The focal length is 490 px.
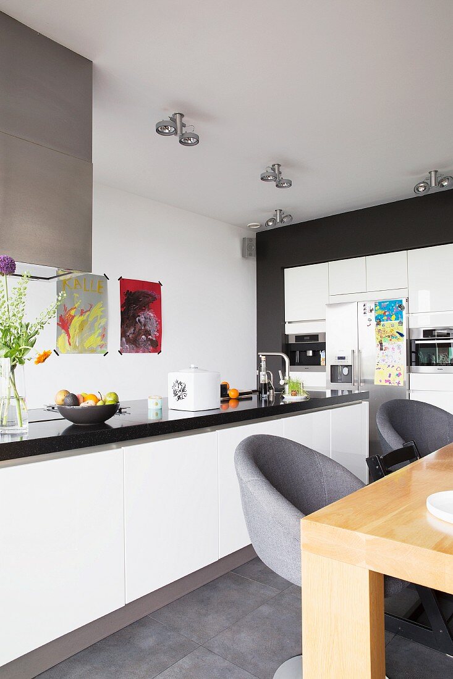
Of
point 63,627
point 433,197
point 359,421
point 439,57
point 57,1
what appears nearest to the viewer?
point 63,627

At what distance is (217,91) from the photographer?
2.97 meters

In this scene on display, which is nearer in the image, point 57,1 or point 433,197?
point 57,1

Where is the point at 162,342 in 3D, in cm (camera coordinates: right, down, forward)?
(-65, 3, 502)

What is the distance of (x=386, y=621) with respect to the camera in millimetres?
2012

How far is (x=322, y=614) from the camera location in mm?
1168

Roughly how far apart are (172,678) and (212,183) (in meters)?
3.82

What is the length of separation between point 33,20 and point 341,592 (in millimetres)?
2668

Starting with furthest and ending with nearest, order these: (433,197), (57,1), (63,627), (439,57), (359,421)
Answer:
(433,197), (359,421), (439,57), (57,1), (63,627)

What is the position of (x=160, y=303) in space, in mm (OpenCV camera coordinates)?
(-672, -371, 5023)

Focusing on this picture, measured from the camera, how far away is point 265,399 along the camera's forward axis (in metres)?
3.02

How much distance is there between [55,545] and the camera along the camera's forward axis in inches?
68.2

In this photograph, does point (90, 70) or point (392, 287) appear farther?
point (392, 287)

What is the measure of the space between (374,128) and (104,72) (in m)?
1.87

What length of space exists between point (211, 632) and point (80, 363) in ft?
9.07

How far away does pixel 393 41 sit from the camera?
251 cm

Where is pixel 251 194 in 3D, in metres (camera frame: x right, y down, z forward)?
(0.25, -1.43, 4.80)

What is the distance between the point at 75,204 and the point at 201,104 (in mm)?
1192

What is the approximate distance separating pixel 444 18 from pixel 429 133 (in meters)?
1.27

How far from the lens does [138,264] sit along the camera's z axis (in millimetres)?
4820

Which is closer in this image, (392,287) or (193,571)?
(193,571)

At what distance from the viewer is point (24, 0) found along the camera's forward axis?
217 cm

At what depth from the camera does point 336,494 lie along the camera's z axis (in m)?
1.80
